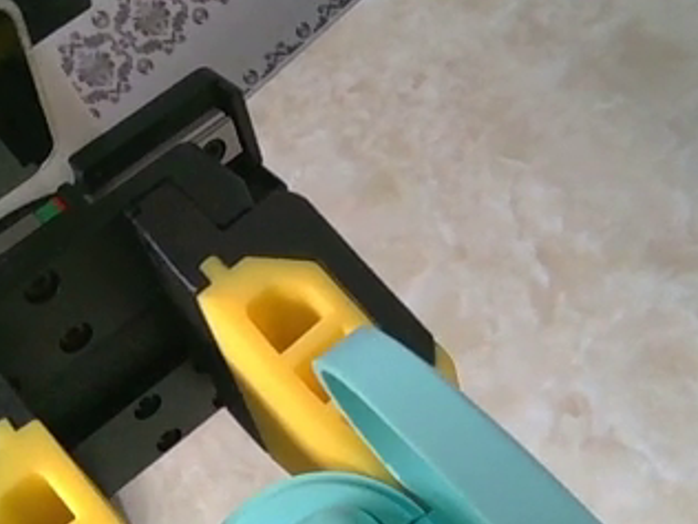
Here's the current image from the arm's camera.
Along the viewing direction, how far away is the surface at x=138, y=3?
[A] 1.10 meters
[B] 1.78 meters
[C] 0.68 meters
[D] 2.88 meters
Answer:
C
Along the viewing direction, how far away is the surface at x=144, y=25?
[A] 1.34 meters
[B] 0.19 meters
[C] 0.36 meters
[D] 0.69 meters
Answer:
D
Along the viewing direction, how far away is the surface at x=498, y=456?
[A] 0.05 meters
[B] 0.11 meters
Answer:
B
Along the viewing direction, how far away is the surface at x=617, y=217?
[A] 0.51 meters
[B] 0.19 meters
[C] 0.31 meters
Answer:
A
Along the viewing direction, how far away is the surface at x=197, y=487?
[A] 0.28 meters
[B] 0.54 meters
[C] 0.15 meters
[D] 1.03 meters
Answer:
B
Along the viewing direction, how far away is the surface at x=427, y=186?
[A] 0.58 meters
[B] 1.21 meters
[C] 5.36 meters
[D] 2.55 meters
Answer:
A
